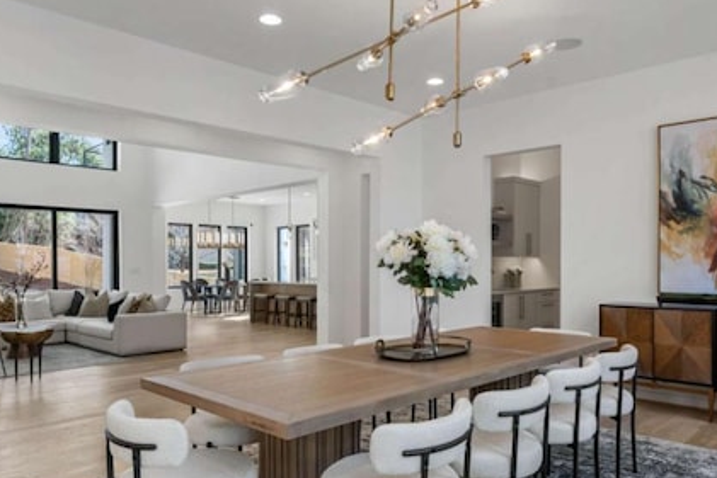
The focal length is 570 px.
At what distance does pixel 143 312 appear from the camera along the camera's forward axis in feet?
27.5

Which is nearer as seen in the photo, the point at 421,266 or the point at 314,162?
the point at 421,266

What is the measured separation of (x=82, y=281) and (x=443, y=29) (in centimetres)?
988

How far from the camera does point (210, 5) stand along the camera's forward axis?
4087 mm

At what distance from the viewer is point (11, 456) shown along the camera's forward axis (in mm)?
3892

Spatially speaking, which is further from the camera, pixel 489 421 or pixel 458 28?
pixel 458 28

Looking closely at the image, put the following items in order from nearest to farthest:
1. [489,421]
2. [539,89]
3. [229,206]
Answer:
[489,421] < [539,89] < [229,206]

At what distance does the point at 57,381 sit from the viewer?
20.9 feet

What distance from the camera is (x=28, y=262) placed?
1092 cm

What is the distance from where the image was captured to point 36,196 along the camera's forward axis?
36.0ft

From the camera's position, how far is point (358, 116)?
6413 millimetres

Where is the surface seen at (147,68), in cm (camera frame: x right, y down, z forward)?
(-168, -135, 471)

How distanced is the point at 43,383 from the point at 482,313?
194 inches

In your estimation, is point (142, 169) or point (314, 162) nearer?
point (314, 162)

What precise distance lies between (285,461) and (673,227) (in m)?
4.15

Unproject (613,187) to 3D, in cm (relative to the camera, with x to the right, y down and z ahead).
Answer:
(246, -49, 541)

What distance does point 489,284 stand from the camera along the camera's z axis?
21.8ft

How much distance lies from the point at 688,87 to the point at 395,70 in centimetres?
260

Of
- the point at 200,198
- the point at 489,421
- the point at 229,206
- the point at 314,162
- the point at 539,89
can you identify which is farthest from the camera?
the point at 229,206

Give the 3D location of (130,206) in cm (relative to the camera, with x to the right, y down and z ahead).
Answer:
(-471, -65, 1211)

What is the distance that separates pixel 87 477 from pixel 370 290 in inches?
162

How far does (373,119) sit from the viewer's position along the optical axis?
21.7ft

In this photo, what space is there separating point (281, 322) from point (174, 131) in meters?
6.40
